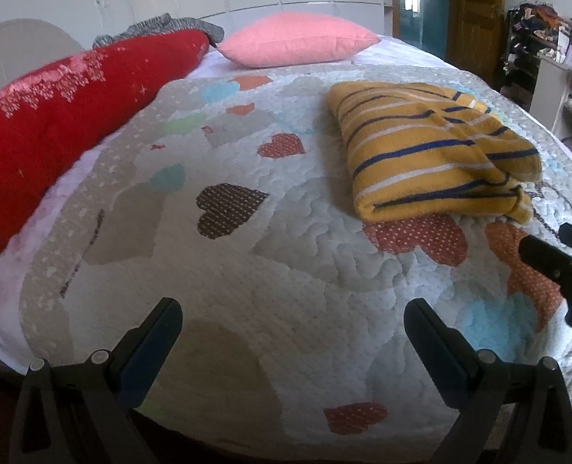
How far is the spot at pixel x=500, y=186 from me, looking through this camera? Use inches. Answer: Approximately 6.6 inches
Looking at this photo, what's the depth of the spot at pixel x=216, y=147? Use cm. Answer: Approximately 32.5 centimeters
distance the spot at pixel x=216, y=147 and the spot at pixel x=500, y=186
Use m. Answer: Approximately 0.328 meters
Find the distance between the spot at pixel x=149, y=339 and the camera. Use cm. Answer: Approximately 7.7 centimeters
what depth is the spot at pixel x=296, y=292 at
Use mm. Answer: Approximately 170 millimeters
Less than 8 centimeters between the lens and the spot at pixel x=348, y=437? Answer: No
